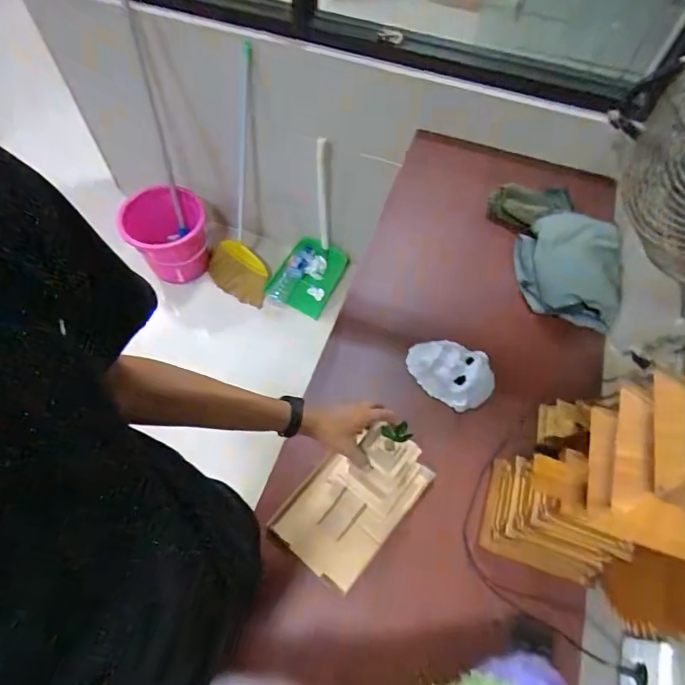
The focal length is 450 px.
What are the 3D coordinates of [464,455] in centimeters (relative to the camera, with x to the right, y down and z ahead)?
(26.8, 24.8, 99.8)

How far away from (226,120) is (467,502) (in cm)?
143.5

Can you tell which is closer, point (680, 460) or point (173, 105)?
point (680, 460)

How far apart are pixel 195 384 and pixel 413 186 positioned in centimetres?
109.5

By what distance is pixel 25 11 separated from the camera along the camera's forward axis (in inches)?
58.18

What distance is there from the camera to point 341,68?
1.258 metres

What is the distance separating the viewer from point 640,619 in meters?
0.599

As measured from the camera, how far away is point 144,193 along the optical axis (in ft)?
5.913

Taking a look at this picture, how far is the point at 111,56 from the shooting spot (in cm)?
149.5

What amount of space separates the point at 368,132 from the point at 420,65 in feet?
0.822

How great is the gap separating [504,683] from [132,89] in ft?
6.142

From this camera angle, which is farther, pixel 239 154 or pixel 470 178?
pixel 239 154

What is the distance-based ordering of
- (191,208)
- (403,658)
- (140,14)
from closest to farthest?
(403,658) → (140,14) → (191,208)

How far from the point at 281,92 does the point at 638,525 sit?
1.391 metres

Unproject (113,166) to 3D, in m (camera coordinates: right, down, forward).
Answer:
(-0.870, -0.671, 1.725)

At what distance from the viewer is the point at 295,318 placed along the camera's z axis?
6.261 ft

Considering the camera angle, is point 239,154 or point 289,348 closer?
point 239,154

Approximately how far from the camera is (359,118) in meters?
1.365

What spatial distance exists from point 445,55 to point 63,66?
1292mm

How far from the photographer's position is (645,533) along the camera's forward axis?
486 millimetres

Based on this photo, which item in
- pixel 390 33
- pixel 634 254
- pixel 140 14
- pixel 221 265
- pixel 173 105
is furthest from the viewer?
pixel 221 265

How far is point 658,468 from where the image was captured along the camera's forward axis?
1.411 ft

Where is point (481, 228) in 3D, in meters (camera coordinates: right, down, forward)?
(0.391, -0.323, 1.277)
